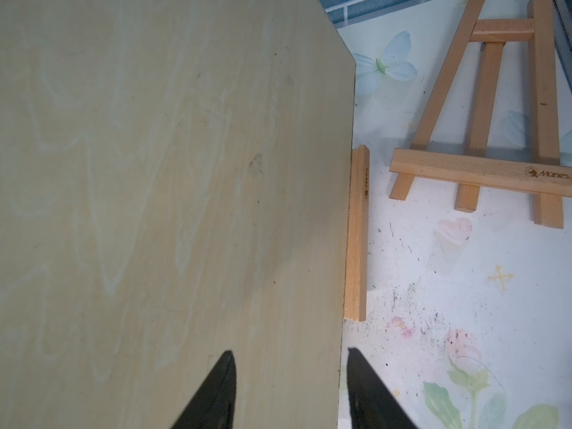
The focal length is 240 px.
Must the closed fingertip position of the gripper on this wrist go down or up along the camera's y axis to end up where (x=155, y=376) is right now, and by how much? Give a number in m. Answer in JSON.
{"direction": "down", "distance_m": 0.023}

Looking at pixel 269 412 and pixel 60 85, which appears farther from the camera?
pixel 269 412

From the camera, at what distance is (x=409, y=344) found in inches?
11.30

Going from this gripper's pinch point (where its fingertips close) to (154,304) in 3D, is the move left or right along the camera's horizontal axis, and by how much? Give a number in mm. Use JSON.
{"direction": "left", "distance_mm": 66}

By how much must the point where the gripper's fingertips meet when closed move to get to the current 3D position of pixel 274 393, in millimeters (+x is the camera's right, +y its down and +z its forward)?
(-9, 77, 90)

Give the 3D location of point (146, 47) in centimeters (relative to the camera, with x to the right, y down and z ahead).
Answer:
(-6.7, -7.5, 11.8)

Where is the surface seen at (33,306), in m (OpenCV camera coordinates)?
(-0.094, 0.032, 0.088)

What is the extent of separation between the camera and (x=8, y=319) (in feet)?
0.273

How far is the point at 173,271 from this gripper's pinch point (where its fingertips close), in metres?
0.073

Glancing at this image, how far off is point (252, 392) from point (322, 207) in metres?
0.161

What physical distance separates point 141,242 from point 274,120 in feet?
0.422

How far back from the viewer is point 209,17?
147mm

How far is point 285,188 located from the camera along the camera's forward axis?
8.03 inches

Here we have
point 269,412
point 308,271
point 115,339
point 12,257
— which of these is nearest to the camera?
point 12,257

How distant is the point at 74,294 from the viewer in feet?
0.318

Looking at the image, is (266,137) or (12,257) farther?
(266,137)

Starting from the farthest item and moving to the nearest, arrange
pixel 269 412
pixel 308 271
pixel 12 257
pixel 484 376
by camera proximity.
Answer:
pixel 484 376 → pixel 308 271 → pixel 269 412 → pixel 12 257

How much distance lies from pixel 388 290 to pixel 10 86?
34.5 cm

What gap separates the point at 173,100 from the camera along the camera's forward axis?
12.9cm

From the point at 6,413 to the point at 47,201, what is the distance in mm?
70

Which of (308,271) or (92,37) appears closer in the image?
(92,37)

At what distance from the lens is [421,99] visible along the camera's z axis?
0.354 meters

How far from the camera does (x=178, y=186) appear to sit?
129mm

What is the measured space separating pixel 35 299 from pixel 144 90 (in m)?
0.094

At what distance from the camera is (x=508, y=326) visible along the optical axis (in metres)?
0.267

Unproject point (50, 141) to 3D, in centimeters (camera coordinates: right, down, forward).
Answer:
(-9.1, -2.6, 9.4)

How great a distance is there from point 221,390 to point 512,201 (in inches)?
14.82
